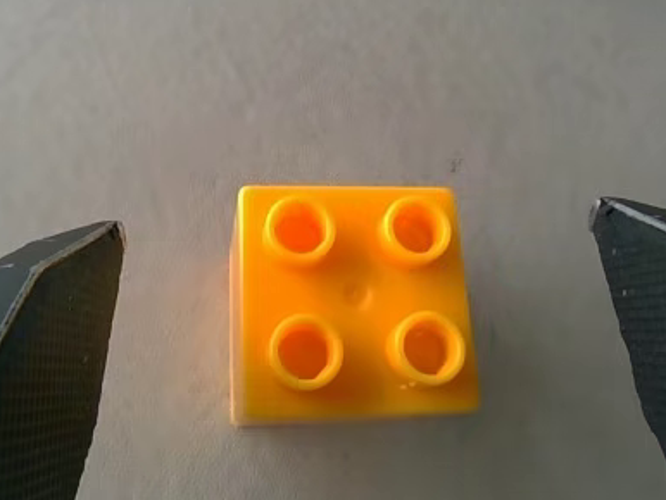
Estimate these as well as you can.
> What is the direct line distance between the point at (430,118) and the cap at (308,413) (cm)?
Not in view
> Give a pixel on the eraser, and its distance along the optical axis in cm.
Not in frame
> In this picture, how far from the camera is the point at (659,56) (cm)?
16.1 cm
